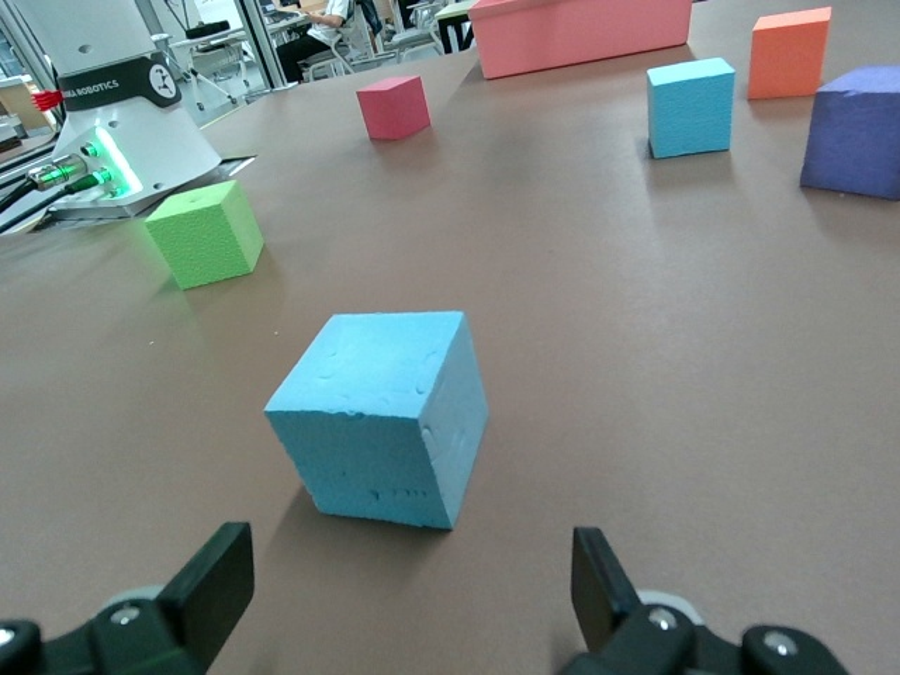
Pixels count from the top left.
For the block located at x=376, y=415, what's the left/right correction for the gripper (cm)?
1.4 left
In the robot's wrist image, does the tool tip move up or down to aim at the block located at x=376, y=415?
up
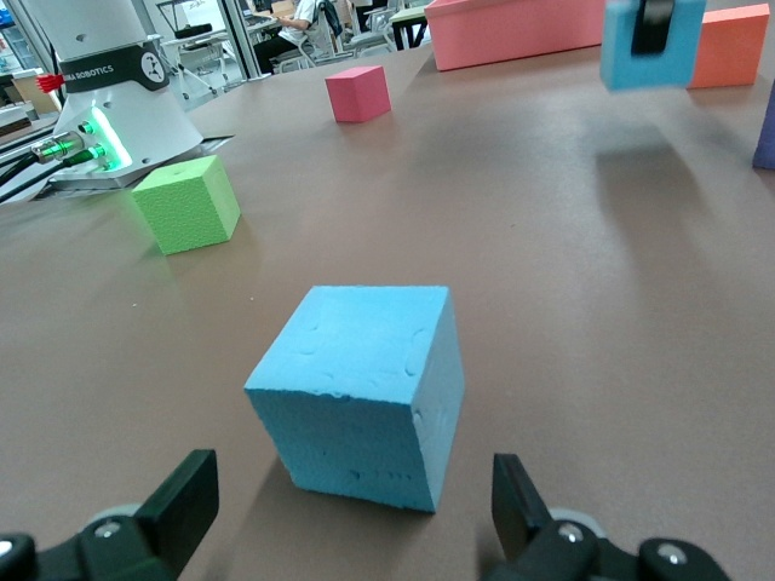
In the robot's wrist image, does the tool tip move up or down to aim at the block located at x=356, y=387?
up
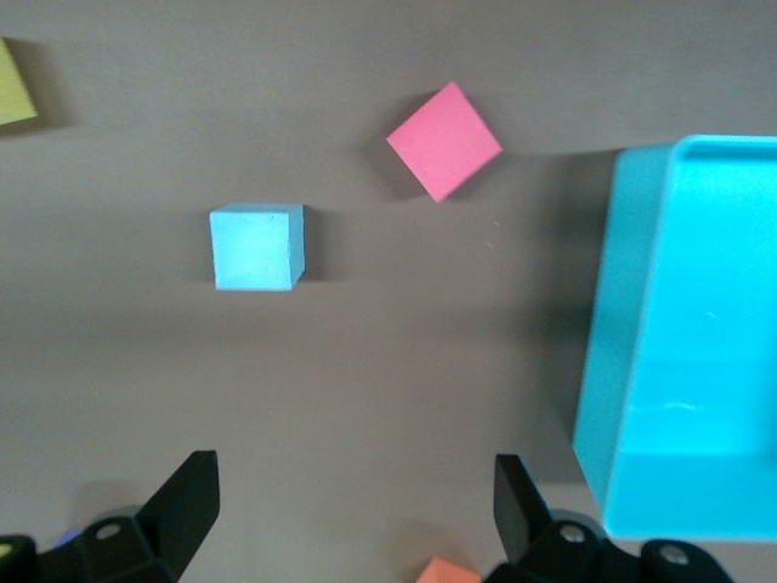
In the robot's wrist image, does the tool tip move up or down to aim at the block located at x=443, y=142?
up
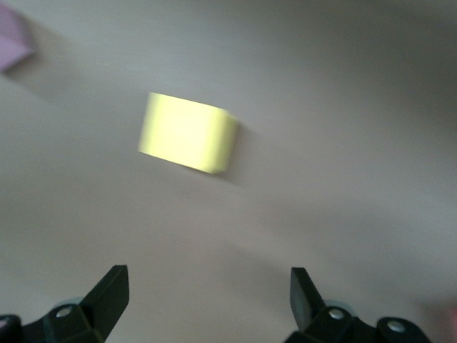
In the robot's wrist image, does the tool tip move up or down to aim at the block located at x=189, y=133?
up
